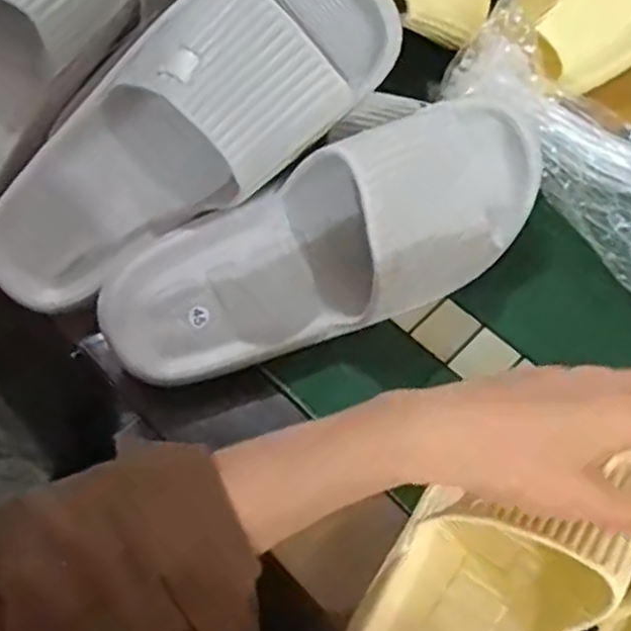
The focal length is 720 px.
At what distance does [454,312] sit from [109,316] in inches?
8.65

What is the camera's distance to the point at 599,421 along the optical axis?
0.313m

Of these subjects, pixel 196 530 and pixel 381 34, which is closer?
pixel 196 530

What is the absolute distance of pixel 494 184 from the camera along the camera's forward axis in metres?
0.453

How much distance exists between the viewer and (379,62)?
1.432ft

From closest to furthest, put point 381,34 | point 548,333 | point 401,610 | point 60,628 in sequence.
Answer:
point 60,628 → point 401,610 → point 381,34 → point 548,333

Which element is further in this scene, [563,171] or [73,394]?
[73,394]

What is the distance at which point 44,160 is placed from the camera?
0.439 meters

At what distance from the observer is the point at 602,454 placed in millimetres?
312

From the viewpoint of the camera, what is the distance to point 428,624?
1.225 ft

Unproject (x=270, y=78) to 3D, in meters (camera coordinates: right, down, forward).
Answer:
(-0.026, -0.136, 0.408)

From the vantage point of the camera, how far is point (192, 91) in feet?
1.281

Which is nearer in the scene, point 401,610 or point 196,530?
point 196,530

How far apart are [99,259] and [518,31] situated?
0.337 metres

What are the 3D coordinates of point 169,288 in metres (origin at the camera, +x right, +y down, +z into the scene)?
(-0.087, -0.016, 0.427)

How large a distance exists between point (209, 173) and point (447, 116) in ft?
0.494

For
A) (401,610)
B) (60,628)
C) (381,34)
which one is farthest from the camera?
(381,34)

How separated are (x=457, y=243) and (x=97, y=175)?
226 millimetres

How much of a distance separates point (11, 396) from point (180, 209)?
0.334 metres

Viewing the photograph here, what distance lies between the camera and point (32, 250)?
1.482 feet

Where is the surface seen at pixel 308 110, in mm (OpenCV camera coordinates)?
(-4, -120, 418)

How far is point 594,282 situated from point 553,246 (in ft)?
0.117

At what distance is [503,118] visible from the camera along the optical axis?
0.462 m
